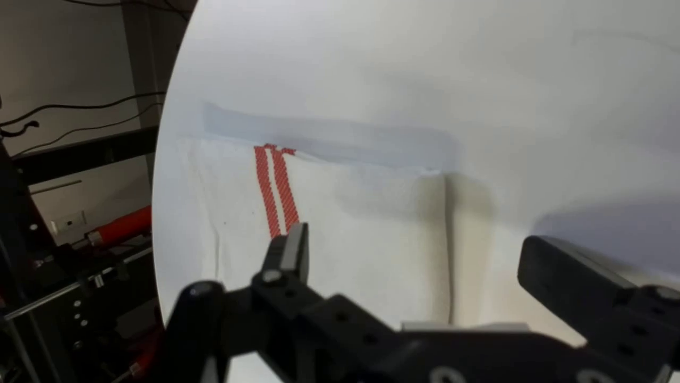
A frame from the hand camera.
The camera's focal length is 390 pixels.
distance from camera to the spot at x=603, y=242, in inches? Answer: Roughly 5.4 inches.
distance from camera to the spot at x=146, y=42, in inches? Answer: Roughly 54.4 inches.
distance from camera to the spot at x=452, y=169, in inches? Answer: Roughly 6.3 inches.
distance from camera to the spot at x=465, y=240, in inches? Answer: Roughly 6.6 inches.
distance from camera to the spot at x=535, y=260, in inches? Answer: Roughly 5.9 inches.
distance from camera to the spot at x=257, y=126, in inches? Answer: Roughly 8.9 inches.
